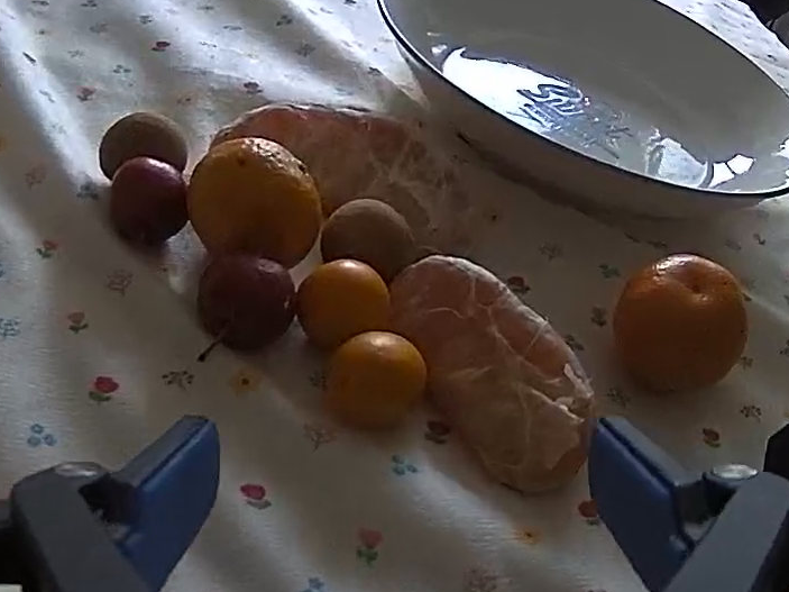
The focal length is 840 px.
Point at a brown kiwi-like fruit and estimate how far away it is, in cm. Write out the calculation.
Location: (370, 230)
Endpoints: (326, 222), (418, 253)
Size in pixels = sqrt((418 - 326)**2 + (253 - 222)**2) = 97 px
Real size ~ 2.9 cm
Distance from the camera = focal length * real size / size in pixels = 840 * 2.9 / 97 = 25.1 cm
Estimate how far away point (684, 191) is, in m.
0.277
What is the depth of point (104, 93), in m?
0.295
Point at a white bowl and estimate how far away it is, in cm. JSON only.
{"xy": [583, 83], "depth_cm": 39.9}
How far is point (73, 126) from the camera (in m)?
0.272
